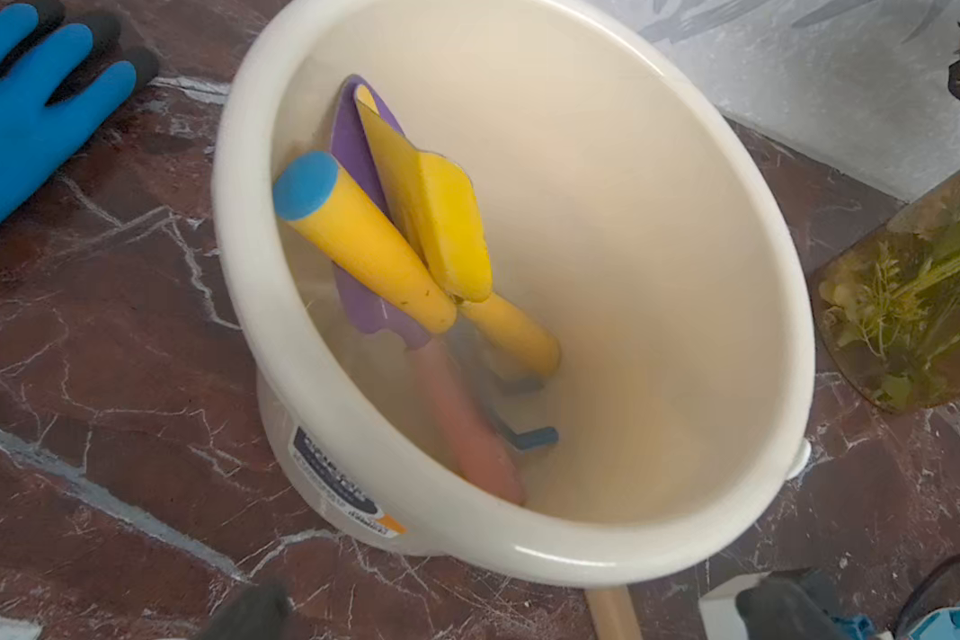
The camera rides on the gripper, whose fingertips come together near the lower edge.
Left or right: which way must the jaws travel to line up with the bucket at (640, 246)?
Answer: right
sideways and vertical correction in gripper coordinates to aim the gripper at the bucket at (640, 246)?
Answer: right: 2.5 inches and down: 1.6 inches
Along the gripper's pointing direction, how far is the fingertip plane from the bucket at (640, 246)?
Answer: 8.6 inches
